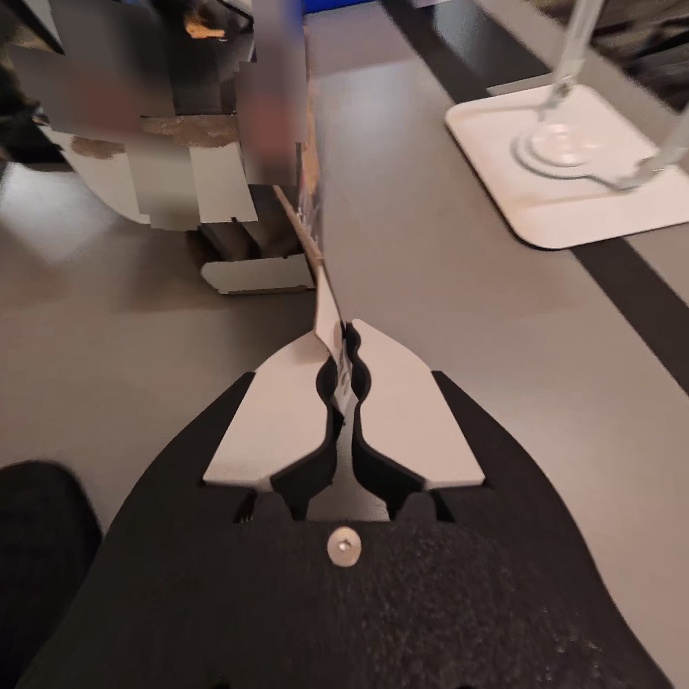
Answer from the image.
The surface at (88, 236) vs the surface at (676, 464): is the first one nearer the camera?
No
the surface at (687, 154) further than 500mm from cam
No
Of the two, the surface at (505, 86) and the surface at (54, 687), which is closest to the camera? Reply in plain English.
Should be the surface at (54, 687).
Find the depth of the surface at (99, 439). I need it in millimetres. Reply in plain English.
210mm from the camera.
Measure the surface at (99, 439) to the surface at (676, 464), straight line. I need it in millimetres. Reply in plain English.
Approximately 376mm.
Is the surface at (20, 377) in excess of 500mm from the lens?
No
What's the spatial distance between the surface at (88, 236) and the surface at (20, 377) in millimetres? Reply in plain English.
I get 153mm.
